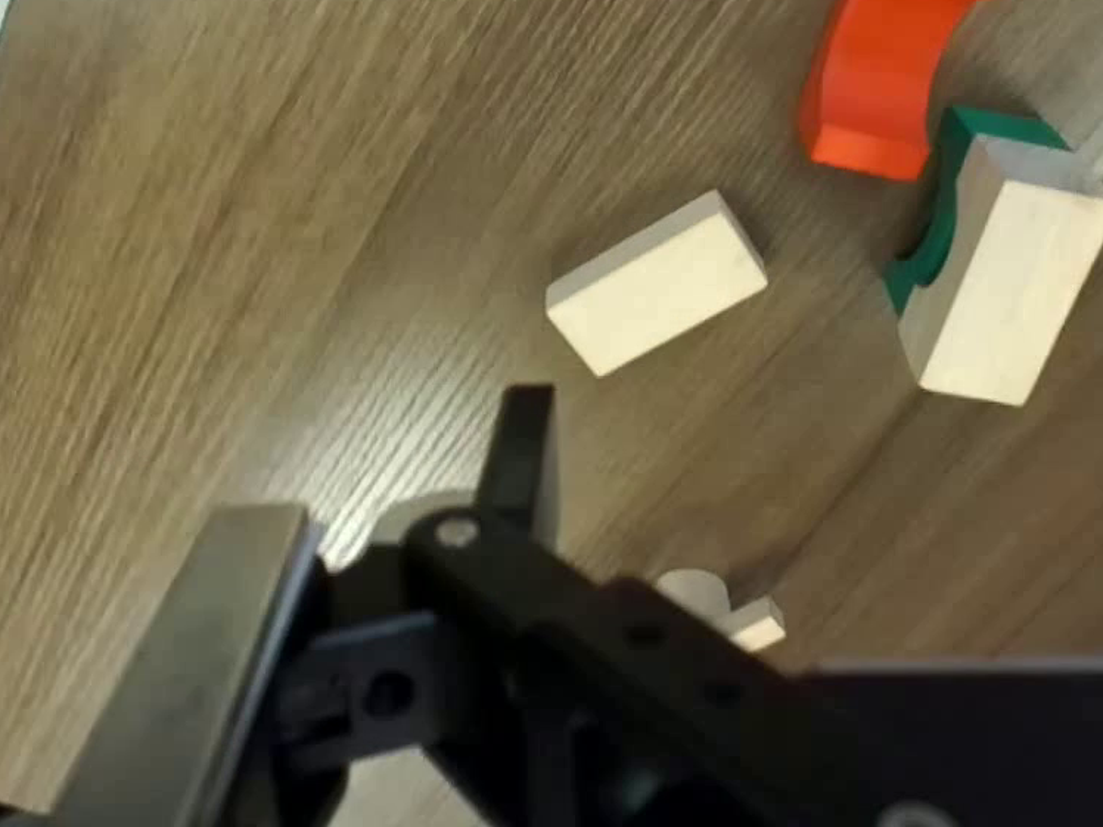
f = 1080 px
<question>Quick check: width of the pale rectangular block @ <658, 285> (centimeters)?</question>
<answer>~3.2 cm</answer>
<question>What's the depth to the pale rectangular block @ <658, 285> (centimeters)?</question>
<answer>~31.2 cm</answer>
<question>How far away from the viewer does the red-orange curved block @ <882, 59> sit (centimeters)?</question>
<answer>~28.4 cm</answer>
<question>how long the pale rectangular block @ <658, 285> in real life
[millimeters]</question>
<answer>~62 mm</answer>
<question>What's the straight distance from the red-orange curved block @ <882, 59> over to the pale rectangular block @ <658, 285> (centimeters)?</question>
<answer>~8.8 cm</answer>
